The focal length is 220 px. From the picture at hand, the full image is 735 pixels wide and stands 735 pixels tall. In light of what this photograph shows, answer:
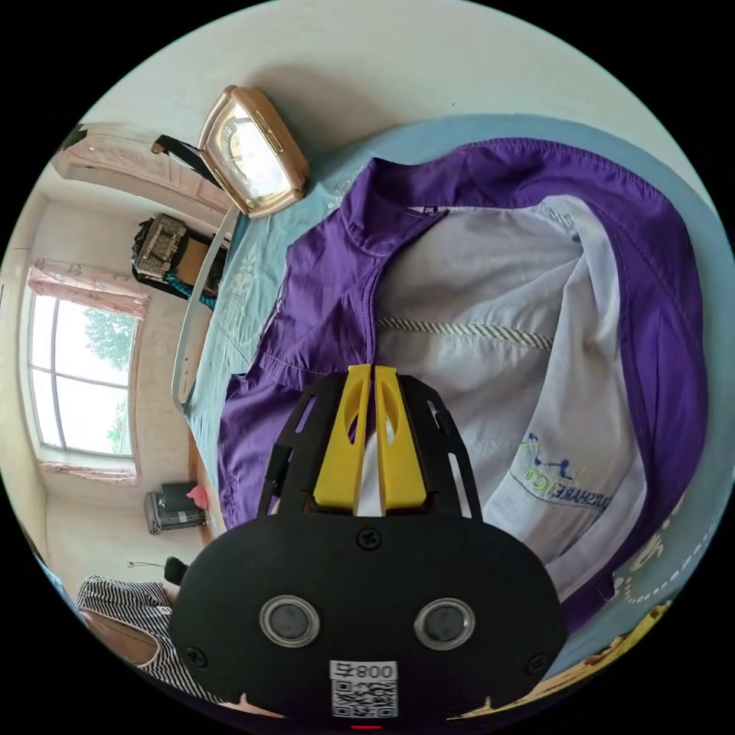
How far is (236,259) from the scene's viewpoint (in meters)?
0.652

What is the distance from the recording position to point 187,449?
2.663m

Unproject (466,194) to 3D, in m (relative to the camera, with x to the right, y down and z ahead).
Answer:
(0.106, -0.199, 0.177)

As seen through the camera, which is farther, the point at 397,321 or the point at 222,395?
the point at 222,395

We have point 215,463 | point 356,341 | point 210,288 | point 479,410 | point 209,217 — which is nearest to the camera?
point 479,410

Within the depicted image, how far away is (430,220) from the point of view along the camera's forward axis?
19.5cm

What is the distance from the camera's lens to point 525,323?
5.28 inches

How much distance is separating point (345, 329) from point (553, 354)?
187mm

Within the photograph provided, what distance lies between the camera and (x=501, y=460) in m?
0.134

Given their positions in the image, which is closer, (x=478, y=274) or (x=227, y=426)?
(x=478, y=274)

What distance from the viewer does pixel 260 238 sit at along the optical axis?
54.2 cm

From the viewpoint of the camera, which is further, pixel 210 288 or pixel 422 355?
pixel 210 288

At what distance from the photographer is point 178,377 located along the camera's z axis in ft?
2.295

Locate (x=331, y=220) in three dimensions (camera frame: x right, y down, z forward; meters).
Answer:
(-0.063, -0.238, 0.285)

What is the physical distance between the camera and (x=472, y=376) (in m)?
0.161

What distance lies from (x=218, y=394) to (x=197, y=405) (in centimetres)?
29.9

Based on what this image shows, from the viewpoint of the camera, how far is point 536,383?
0.423 feet

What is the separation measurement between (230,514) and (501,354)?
63.7 centimetres

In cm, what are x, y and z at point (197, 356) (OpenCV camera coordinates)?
(-256.7, -25.2, 256.0)

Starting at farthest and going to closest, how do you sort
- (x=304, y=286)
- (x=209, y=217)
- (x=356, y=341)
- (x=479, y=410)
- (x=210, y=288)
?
(x=210, y=288)
(x=209, y=217)
(x=304, y=286)
(x=356, y=341)
(x=479, y=410)

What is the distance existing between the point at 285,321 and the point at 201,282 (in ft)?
2.173

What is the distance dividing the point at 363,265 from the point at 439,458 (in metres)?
0.225

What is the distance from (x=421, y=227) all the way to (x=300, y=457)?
23.5cm
